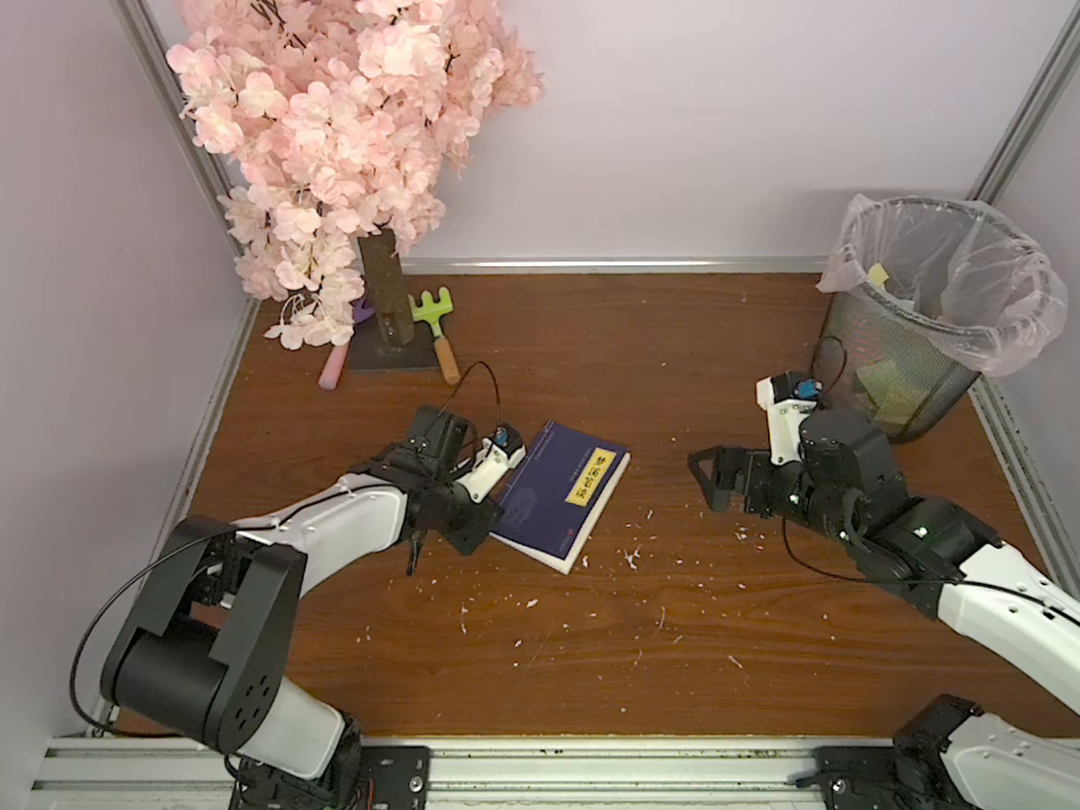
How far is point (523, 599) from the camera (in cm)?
87.9
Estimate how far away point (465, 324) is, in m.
1.168
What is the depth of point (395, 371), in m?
1.105
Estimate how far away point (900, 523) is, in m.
0.575
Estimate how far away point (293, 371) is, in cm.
110.8
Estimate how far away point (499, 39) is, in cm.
93.7
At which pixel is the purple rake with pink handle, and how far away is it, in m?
(331, 374), 1.081 m
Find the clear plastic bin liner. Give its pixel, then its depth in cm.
(974, 284), 93.6 cm
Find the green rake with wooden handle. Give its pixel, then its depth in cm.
(429, 309), 116.4 cm
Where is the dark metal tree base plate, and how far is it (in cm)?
(377, 344), 113.1 cm
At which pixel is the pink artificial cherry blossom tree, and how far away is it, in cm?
(360, 48), 62.7 cm
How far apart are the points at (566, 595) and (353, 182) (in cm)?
54.7
